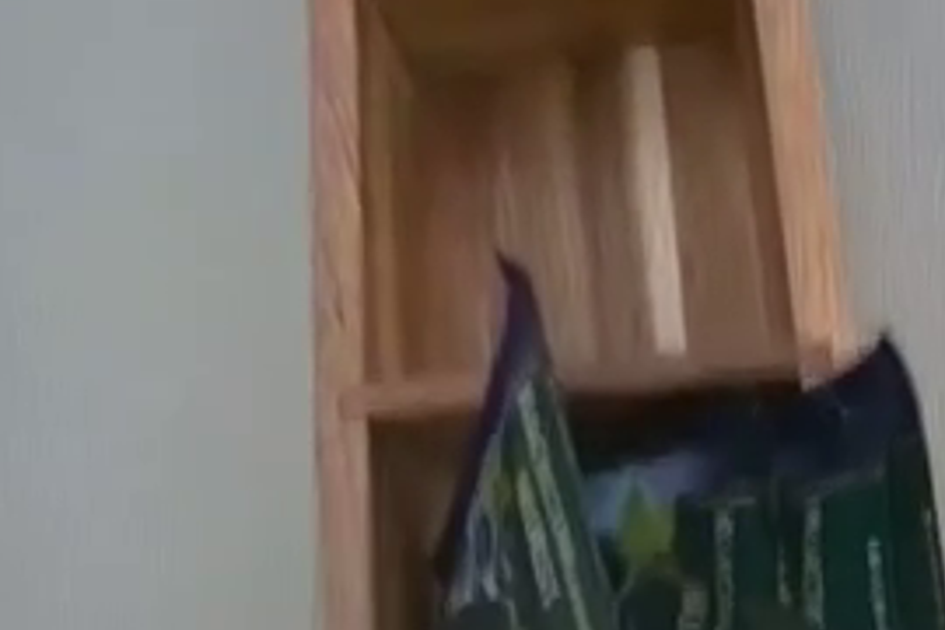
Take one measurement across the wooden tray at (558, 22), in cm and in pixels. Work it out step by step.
Physical size ~ 7.9 cm
Edges: (316, 264), (834, 251)
Apparent size = sqrt((834 - 316)**2 + (264 - 251)**2) = 518 px
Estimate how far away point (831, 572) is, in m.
0.14
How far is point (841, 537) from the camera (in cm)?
14.4
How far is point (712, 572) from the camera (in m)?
0.15
